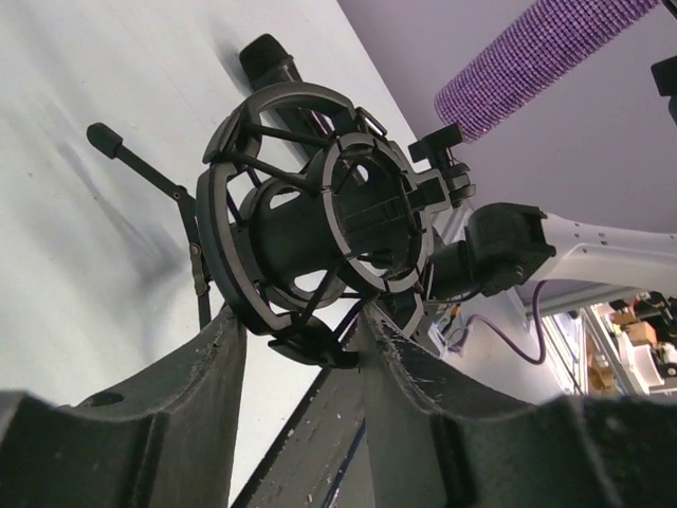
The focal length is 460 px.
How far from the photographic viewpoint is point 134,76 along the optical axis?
1.116ft

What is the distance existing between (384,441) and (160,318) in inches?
8.94

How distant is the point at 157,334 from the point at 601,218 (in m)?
0.738

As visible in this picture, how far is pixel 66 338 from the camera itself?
0.790 ft

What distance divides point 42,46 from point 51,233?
13.5 centimetres

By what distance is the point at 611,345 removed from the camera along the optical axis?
49.72 inches

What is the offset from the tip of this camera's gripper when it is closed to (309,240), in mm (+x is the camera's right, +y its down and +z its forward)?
(2, -24, 1)

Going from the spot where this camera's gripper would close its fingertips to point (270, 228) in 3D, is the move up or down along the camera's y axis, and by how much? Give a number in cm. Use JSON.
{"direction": "up", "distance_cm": 2.8}

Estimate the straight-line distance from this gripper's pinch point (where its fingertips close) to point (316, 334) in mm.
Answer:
9

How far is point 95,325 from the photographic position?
25.5 cm

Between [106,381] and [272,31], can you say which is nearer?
[106,381]

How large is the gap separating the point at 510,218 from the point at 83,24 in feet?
1.422

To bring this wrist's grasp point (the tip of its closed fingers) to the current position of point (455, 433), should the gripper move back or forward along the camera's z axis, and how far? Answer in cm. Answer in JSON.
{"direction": "back", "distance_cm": 9.5}

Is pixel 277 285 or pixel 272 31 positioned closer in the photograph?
pixel 277 285

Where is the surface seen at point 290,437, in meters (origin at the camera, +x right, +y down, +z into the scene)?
(-0.037, 0.138, 0.339)

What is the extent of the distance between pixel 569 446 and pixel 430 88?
2.646 feet

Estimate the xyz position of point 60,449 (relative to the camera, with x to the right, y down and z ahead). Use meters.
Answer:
(-0.027, 0.019, 0.041)

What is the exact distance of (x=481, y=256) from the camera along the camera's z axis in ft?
1.626

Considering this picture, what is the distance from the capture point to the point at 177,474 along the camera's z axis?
6.8 centimetres

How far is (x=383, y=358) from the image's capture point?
0.099 m

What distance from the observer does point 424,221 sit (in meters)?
0.193

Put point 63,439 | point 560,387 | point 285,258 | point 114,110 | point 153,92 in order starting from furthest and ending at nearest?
point 560,387, point 153,92, point 114,110, point 285,258, point 63,439

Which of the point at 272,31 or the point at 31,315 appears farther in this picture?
the point at 272,31

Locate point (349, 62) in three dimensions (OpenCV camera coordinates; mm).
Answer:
(15, -276, 660)

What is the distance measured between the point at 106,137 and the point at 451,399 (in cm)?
27.5

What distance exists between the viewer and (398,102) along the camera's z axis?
80.6 cm

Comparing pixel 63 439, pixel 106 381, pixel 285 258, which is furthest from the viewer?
pixel 106 381
